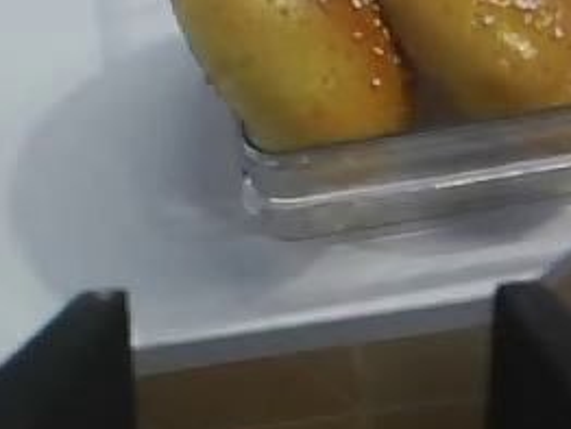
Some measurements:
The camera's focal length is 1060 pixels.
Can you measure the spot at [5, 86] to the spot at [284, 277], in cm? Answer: 11cm
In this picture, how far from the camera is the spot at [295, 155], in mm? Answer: 241mm
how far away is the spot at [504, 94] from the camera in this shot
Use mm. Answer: 250mm
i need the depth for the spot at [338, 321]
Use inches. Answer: 11in
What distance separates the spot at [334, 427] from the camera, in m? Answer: 1.10m
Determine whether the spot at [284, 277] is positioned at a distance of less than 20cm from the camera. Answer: no
